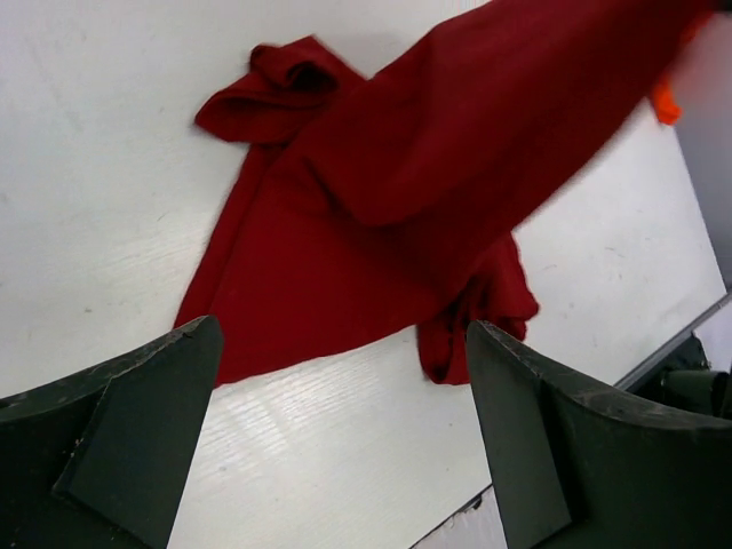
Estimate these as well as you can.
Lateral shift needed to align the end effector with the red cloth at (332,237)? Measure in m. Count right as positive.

-0.015

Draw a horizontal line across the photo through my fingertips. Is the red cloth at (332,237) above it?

yes

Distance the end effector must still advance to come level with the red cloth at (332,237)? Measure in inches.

6.2

